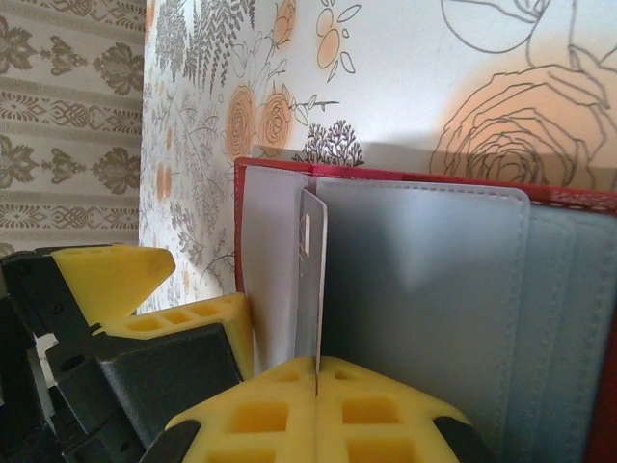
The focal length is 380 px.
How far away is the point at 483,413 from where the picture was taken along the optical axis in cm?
7.3

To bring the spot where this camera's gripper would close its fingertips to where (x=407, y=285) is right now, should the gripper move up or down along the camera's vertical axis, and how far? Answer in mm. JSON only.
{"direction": "up", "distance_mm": 23}

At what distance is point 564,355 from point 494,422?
0.020 metres

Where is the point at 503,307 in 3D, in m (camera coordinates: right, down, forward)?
(0.035, 0.014, 0.069)

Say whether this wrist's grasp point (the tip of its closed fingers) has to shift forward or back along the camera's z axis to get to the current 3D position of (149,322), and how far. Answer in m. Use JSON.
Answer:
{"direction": "forward", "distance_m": 0.033}

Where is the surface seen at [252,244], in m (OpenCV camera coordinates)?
(-0.025, 0.006, 0.159)

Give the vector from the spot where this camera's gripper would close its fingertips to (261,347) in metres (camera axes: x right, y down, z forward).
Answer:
(-0.020, 0.010, 0.053)

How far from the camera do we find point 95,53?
0.504m

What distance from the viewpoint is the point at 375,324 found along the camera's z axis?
0.312 feet

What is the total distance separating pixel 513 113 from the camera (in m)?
0.070

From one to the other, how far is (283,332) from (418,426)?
0.076 m

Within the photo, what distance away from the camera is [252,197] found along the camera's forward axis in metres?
0.157

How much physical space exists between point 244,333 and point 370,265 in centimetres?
6.5

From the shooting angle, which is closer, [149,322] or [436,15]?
[436,15]

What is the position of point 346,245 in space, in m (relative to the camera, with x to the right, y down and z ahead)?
(0.009, 0.004, 0.102)

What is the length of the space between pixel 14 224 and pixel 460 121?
59.5cm

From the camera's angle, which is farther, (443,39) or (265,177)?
(265,177)

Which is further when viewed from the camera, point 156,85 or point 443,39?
point 156,85

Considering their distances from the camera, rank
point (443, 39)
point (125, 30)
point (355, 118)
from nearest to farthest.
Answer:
point (443, 39) → point (355, 118) → point (125, 30)

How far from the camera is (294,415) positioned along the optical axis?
2.55 inches

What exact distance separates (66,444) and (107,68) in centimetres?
54.0

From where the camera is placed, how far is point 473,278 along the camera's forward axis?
0.073 meters

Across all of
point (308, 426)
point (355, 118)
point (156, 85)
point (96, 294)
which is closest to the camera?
point (308, 426)

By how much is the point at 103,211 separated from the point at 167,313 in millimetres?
490

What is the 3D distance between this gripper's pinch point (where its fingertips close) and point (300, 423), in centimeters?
3.2

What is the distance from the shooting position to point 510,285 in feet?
0.221

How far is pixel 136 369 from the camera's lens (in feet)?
0.351
